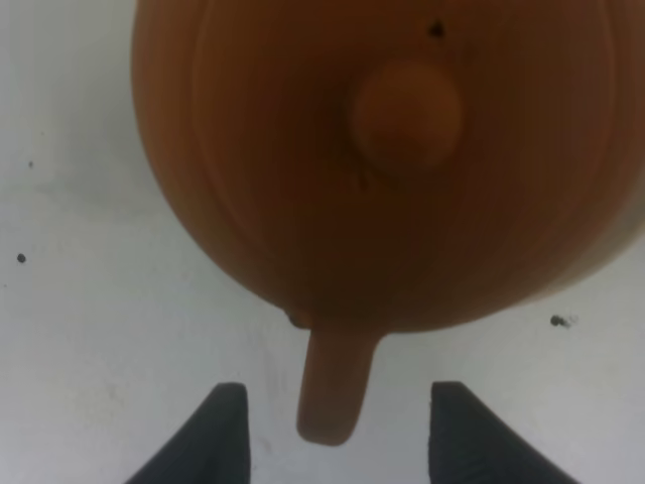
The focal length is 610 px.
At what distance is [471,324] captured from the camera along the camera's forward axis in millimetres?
159

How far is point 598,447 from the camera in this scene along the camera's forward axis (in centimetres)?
16.3

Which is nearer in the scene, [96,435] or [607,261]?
[607,261]

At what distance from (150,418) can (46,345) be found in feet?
0.13

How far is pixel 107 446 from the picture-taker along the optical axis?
7.73 inches

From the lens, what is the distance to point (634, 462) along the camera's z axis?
16.2 centimetres

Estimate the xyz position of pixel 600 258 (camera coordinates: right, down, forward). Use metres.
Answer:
(0.065, 0.004, 0.145)

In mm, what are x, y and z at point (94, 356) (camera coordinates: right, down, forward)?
(-69, 35, 187)

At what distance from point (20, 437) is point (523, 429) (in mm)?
158

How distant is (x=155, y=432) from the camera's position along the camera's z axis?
0.627 feet

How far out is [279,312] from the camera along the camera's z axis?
169mm

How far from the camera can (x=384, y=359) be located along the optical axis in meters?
0.17

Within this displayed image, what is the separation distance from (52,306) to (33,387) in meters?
0.03

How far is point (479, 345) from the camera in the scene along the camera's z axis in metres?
0.16

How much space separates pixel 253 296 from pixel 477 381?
0.07 metres

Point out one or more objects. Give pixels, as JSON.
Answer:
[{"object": "teapot", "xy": [384, 170]}]
